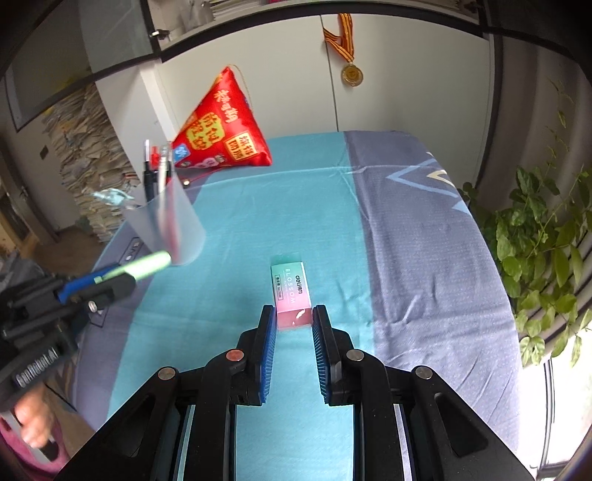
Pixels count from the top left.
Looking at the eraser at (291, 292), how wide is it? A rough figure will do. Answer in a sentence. The real-world width of the eraser at (291, 292) is close to 2 cm.
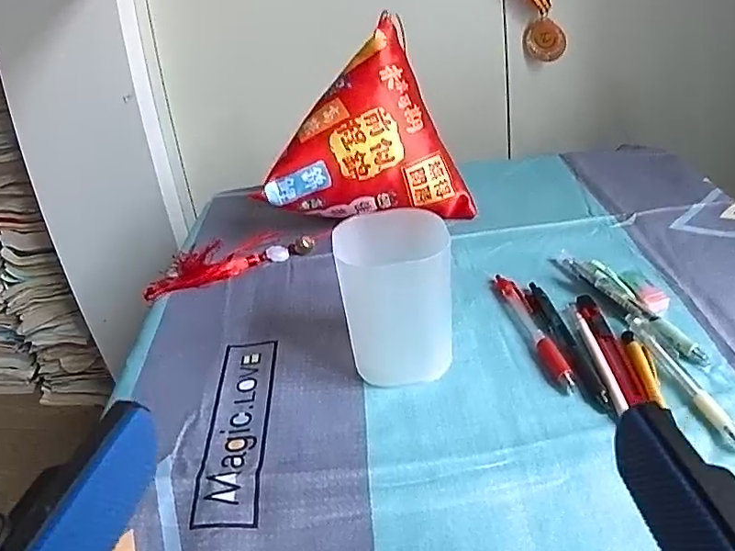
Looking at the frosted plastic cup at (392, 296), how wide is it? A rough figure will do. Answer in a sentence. The real-world width of the frosted plastic cup at (392, 296) is close to 7 cm.
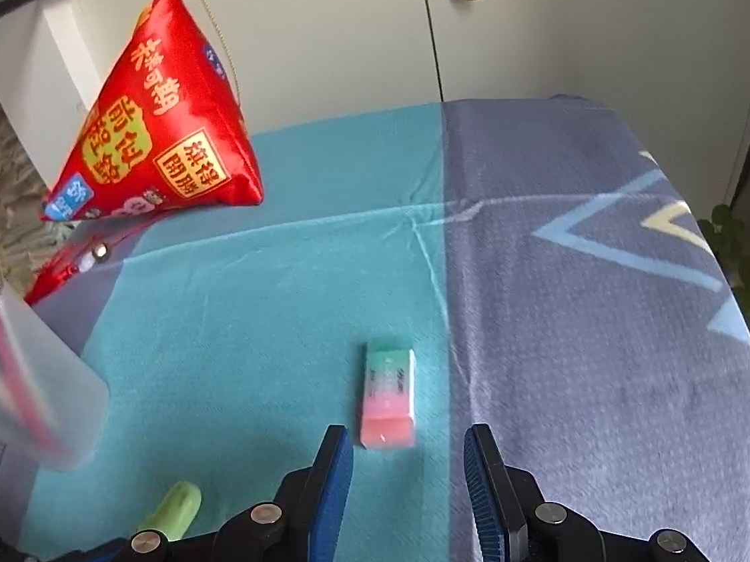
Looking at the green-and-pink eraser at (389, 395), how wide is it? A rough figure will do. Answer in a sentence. The real-world width of the green-and-pink eraser at (389, 395) is close to 2 cm.
